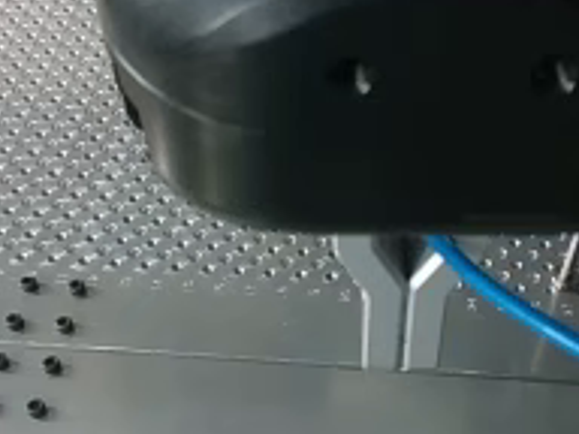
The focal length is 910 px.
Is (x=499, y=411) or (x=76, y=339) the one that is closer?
(x=499, y=411)

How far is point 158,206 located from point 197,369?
143 mm

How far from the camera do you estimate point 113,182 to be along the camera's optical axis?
25.61 inches

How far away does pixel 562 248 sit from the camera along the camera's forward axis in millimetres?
600

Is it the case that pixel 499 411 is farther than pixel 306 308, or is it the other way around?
pixel 306 308

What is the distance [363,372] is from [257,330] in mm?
71

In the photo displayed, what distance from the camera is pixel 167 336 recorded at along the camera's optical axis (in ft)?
1.813

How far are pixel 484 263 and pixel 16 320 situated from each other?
0.968 feet

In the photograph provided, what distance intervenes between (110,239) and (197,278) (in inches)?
2.72

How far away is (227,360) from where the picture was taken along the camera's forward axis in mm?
538

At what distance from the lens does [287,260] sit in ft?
1.955

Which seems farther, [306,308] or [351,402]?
[306,308]

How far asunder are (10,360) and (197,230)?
14.7 centimetres

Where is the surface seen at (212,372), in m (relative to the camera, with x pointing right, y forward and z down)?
(-0.045, 0.532, 0.091)

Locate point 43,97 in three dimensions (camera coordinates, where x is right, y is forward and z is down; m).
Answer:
(-0.186, 0.720, -0.089)

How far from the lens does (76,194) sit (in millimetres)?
643

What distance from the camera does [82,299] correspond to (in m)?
0.573

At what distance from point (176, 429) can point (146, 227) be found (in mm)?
163

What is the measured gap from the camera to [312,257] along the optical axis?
1.961ft

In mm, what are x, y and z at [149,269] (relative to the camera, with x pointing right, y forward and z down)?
(-90, 591, 34)

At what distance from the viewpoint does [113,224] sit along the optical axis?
0.621 m
